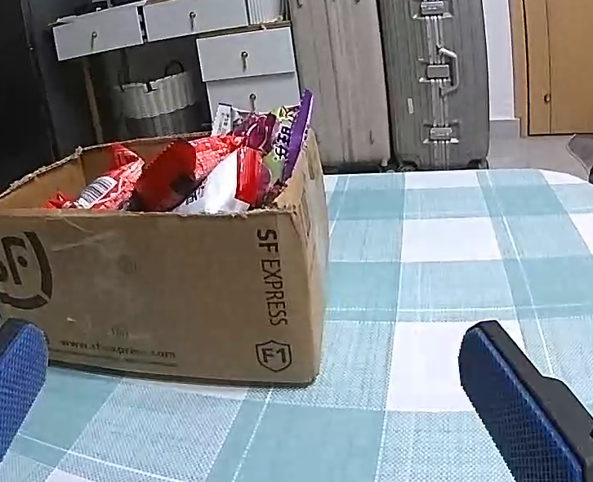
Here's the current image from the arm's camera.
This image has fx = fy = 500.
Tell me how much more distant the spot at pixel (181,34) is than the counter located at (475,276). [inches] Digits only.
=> 52.3
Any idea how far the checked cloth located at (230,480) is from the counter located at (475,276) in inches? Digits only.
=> 8.4
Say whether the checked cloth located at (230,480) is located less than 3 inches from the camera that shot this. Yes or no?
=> no
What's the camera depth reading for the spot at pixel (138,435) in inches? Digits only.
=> 9.3
